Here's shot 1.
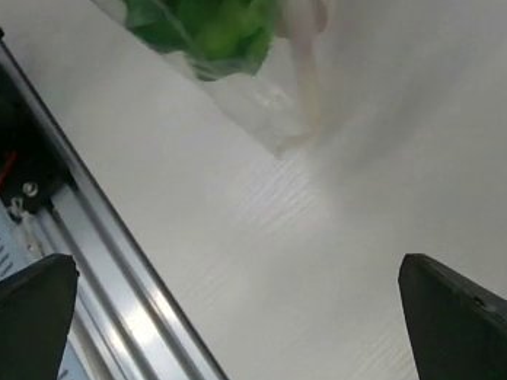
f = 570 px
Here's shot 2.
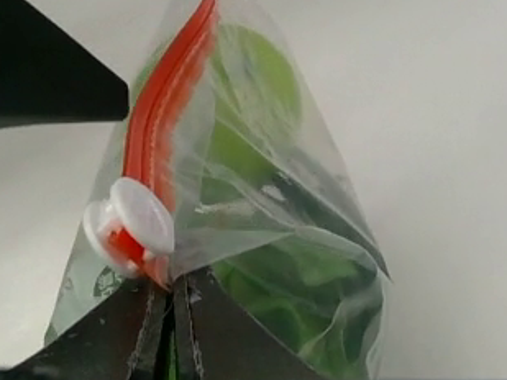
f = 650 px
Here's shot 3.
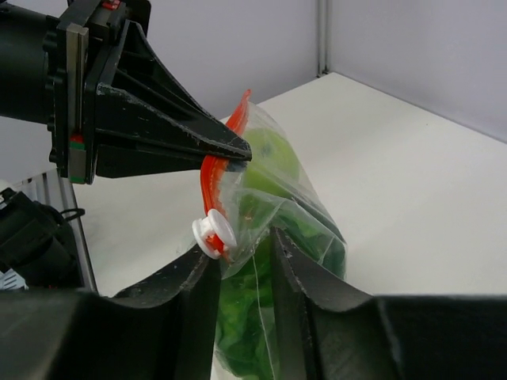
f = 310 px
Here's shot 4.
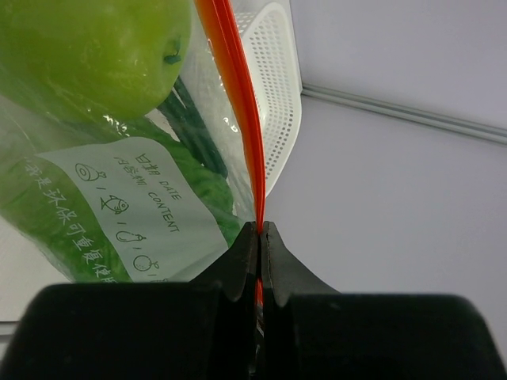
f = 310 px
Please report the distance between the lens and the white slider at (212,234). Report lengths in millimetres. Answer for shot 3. about 115 mm
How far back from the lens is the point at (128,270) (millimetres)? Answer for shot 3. about 455 mm
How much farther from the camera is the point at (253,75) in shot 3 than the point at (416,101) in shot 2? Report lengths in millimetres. 307 mm
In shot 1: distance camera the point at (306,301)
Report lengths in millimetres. about 384 mm
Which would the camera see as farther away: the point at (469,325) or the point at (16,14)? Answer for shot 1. the point at (16,14)
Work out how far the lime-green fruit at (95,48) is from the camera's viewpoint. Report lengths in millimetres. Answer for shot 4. about 149 mm
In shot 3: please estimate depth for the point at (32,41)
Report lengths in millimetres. about 145 mm
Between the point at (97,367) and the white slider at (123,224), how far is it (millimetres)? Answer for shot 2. about 34 mm
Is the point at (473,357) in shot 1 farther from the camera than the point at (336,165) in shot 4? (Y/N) N
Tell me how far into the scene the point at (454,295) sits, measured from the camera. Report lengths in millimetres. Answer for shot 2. about 412 mm
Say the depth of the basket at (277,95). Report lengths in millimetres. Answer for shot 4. about 666 mm
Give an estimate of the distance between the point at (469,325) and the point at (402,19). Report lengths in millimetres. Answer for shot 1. about 352 mm
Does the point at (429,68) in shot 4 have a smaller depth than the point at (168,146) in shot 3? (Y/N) N
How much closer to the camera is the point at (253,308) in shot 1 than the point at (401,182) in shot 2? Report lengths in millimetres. 60 mm
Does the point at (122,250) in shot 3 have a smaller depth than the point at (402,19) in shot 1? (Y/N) N
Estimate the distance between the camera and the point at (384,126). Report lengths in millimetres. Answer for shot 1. about 397 mm
